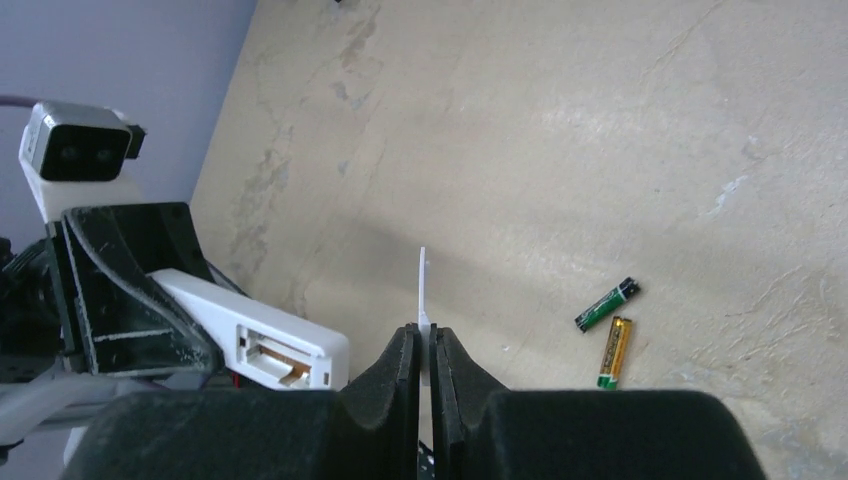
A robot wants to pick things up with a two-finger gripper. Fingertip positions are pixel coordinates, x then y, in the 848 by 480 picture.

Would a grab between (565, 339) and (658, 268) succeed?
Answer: Yes

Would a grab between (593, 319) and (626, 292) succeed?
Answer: No

